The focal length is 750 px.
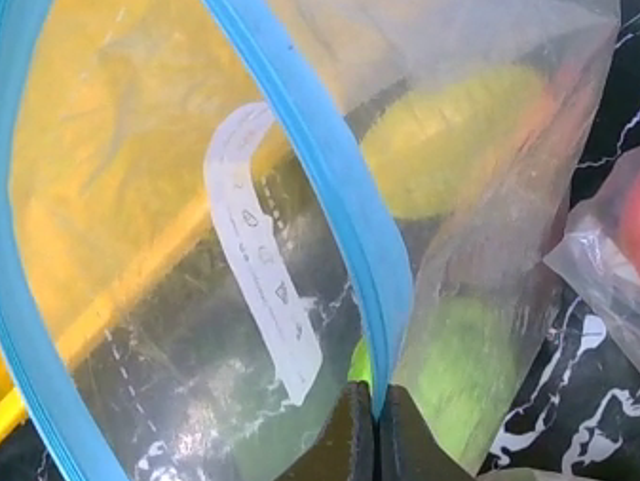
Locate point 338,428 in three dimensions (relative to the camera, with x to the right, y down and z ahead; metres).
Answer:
(0.003, 0.030, 0.116)

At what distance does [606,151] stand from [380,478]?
32.5 cm

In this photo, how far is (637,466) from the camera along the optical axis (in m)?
0.371

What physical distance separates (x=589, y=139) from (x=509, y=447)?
16.9 centimetres

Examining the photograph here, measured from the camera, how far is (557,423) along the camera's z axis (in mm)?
382

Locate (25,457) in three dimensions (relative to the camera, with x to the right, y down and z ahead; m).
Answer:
(-0.181, 0.134, 0.464)

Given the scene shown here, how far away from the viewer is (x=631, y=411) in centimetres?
37.2

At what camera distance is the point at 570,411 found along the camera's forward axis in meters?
0.381

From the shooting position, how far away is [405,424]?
11.6 cm

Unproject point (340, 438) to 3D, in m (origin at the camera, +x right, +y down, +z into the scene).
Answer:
(0.003, 0.030, 0.111)

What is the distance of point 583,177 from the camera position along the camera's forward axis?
38.3cm

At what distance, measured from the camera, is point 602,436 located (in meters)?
0.376

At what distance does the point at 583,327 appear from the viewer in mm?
381

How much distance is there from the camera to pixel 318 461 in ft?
0.330

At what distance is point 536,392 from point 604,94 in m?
0.160

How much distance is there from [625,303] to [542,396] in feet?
0.360
